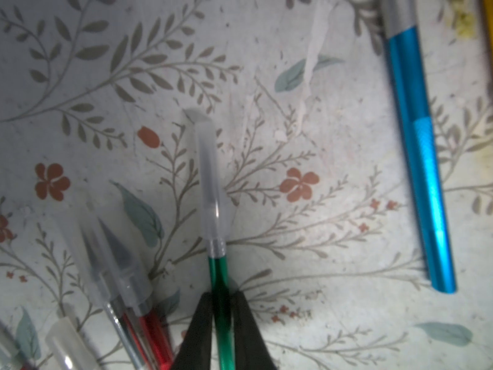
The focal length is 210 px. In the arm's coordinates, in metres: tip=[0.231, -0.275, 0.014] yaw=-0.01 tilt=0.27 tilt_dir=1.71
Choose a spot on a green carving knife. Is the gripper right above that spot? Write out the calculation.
Green carving knife: pixel (217, 272)
Spot straight below the gripper: (219, 302)
Error right in the picture ≈ 0.000 m
Error up in the picture ≈ 0.019 m
Picture right, in the arm's axes = (cos(yaw), sin(yaw)) = (cos(-0.01), sin(-0.01)) = (1.000, -0.010)
Picture up, in the arm's axes = (-sin(yaw), cos(yaw)) = (0.010, 1.000)
Move = error right · picture right + error up · picture up = 0.000 · (1.000, -0.010) + 0.019 · (0.010, 1.000) = (0.000, 0.019) m
Goal = tip + move = (0.231, -0.275) + (0.000, 0.019) = (0.231, -0.256) m
Length of the move = √(0.000² + 0.019²) = 0.019 m
Lined up (within 0.02 m)? 0.019 < 0.02, so yes
